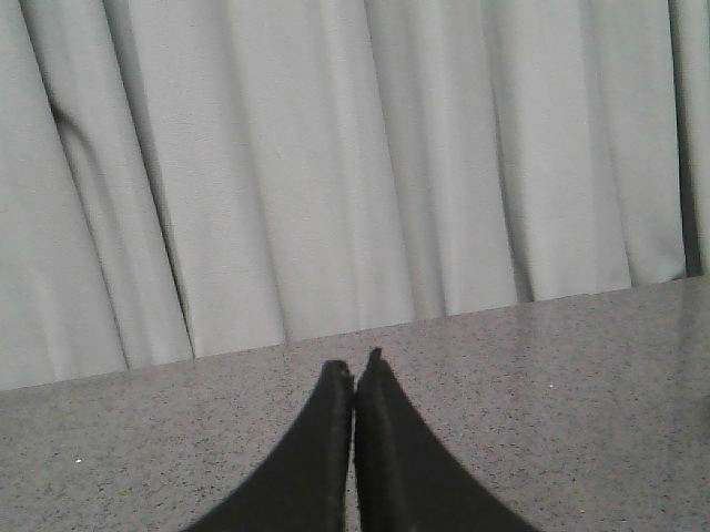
Prompt: nearer the camera? the surface at (67, 415) or the surface at (404, 246)
Response: the surface at (67, 415)

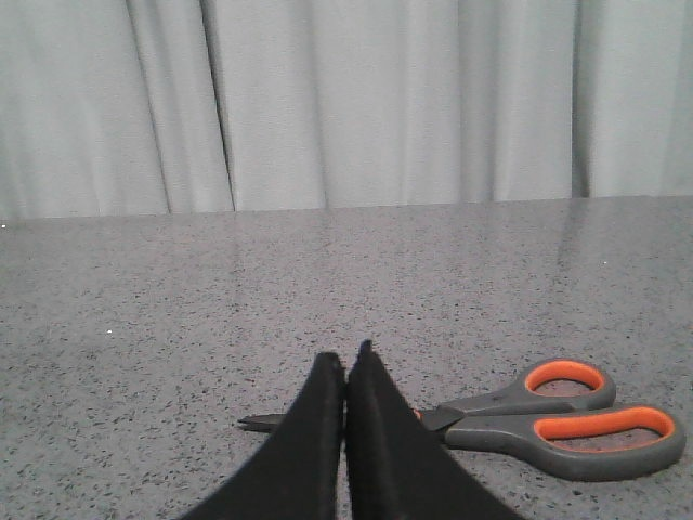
Prompt: nearer the camera? the surface at (569, 282) or the surface at (423, 146)
Response: the surface at (569, 282)

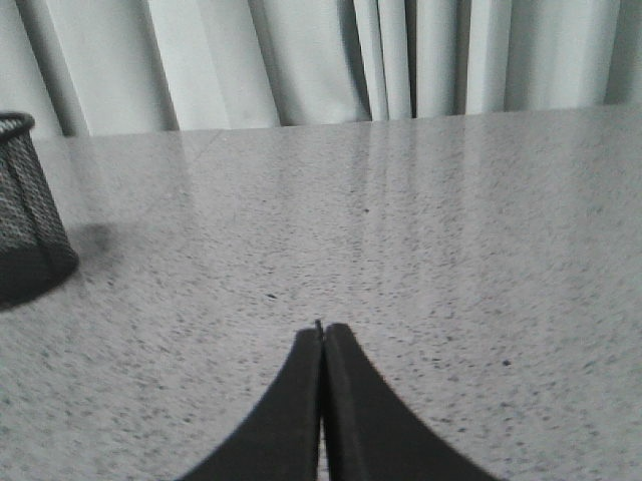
Prompt: nearer the camera? the surface at (556, 410) or the surface at (468, 32)
Response: the surface at (556, 410)

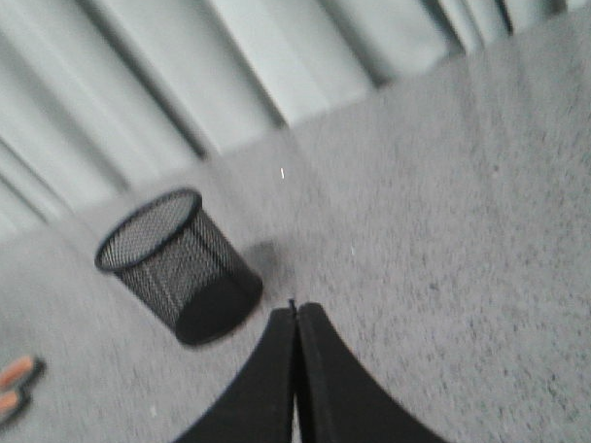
Prompt: nearer the camera? the surface at (217, 96) or the surface at (507, 85)
Response: the surface at (507, 85)

